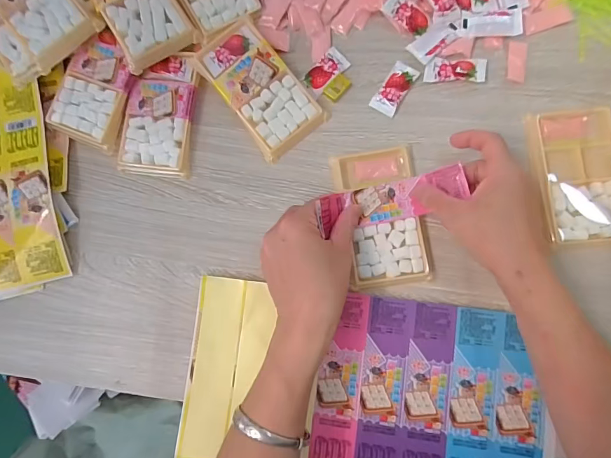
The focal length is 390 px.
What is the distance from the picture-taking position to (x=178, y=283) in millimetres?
392

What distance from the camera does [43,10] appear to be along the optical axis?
1.294 feet

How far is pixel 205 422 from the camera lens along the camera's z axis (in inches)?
14.38

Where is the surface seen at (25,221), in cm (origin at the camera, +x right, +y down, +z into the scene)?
(-28.3, -0.7, 39.4)

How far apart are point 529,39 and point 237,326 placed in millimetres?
414

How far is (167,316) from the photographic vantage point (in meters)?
0.391

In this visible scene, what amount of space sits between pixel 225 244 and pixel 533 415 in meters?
0.325

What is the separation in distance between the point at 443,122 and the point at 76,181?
38.6cm

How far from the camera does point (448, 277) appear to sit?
1.223 ft

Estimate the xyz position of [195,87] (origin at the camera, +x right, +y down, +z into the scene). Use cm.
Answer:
(-11.6, -15.0, 41.3)

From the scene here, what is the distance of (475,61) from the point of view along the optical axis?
395mm

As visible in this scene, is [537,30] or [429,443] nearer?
[429,443]

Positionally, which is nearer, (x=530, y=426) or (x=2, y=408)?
(x=530, y=426)

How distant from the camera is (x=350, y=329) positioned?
0.367 m

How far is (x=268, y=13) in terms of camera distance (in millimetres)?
420

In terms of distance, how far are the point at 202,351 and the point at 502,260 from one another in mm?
277

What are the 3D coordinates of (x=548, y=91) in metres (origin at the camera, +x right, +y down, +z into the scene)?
(0.242, -0.137, 0.389)

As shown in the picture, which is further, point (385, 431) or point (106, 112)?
point (106, 112)

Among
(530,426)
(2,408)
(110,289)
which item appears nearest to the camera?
(530,426)

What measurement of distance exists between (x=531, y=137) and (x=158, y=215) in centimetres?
38.0

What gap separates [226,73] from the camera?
0.393m

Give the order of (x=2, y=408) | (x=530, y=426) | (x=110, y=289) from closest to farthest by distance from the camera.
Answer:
(x=530, y=426)
(x=110, y=289)
(x=2, y=408)

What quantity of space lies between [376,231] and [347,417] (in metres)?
0.174
